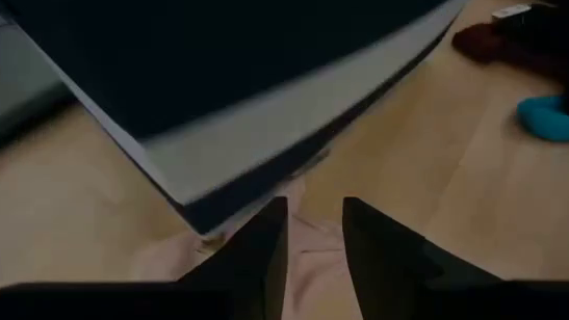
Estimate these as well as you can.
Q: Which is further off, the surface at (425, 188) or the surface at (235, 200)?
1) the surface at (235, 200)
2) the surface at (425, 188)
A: 2
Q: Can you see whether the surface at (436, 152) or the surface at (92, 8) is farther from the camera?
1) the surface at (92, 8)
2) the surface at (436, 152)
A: 2
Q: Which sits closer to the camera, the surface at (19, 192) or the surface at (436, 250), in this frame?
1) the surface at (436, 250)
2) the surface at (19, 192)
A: 1
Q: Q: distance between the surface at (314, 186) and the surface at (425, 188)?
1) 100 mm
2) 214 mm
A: 1
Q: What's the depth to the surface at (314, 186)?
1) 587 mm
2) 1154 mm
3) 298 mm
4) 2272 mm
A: 3
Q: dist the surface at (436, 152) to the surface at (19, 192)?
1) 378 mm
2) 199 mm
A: 1
